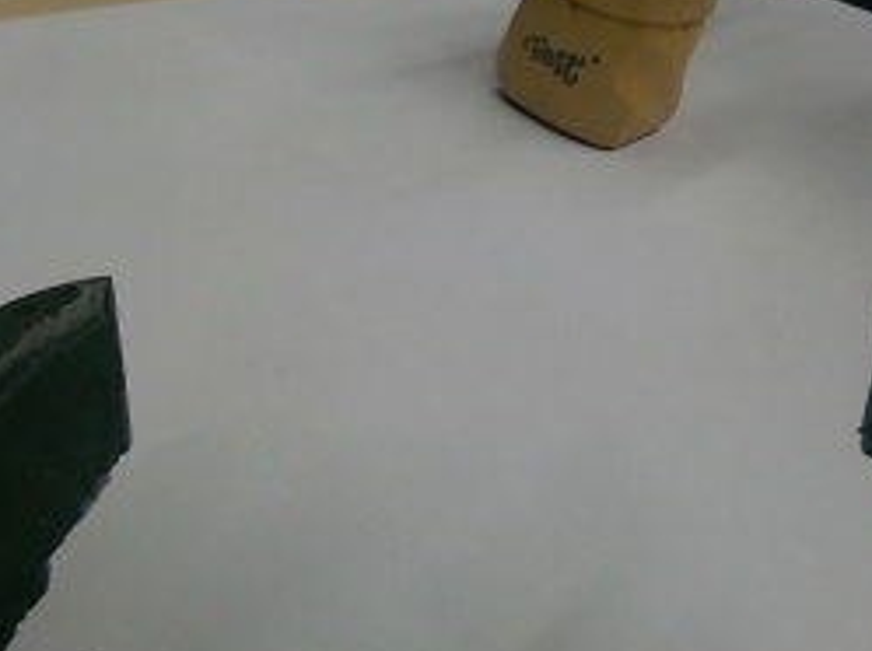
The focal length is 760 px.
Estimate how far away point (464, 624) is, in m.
0.16
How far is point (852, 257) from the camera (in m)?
0.30
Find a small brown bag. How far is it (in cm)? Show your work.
Pixel: (611, 19)
Edge pixels: (525, 2), (684, 64)
Size in the image = √((684 − 525)² + (64 − 2)²) = 171 px
True size ≈ 7.3 cm
Depth = focal length × true size ÷ size in the image = 760 × 7.3 ÷ 171 = 32.4 cm
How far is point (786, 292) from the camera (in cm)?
27.5
